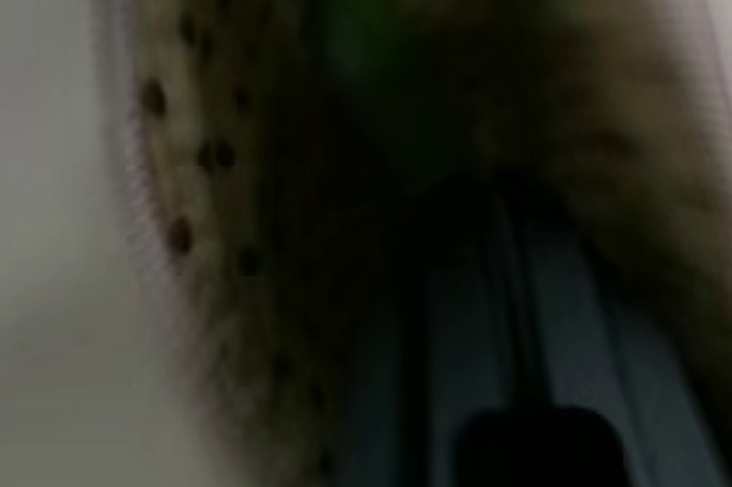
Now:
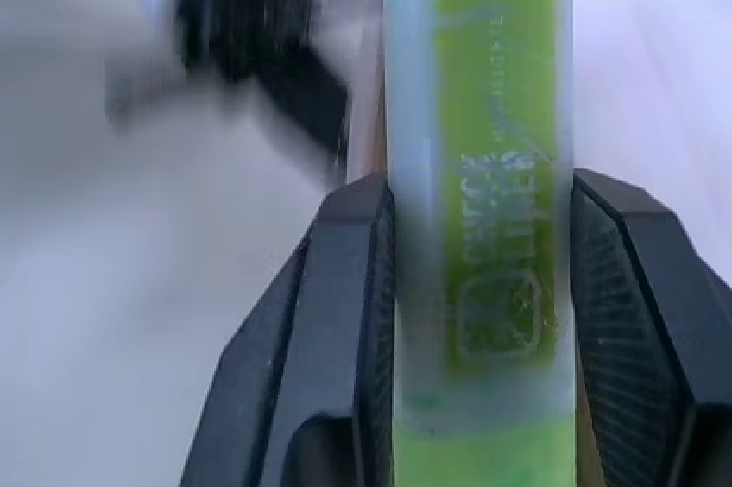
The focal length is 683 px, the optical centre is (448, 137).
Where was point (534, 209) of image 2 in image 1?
moved
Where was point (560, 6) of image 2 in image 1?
moved
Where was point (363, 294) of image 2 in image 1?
on the gripper
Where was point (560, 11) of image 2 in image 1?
moved
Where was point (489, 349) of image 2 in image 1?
moved
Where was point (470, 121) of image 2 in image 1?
moved
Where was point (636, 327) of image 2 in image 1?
on the gripper
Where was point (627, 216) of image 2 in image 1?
on the gripper
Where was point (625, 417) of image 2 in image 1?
on the gripper
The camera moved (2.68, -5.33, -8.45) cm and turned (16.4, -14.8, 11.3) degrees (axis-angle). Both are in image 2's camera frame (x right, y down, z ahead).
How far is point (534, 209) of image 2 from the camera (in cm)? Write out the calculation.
In image 1: it moved, so can't triangulate
Estimated depth ≈ 9.2 cm
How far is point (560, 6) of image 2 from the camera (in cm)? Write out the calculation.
In image 1: it moved, so can't triangulate
Estimated depth ≈ 9.4 cm
